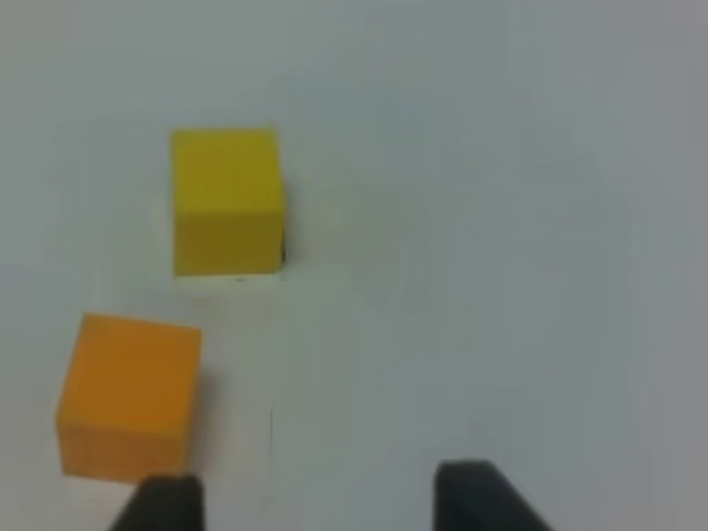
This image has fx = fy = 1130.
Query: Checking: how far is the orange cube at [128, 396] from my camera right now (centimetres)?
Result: 35.0 centimetres
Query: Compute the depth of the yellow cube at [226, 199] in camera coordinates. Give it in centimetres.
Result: 39.9 centimetres
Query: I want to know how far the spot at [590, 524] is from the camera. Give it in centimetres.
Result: 38.0 centimetres
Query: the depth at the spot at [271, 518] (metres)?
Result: 0.368 metres
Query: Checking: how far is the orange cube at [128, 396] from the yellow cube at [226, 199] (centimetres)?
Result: 8.5 centimetres
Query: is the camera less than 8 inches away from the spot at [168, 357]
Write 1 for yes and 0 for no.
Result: 0
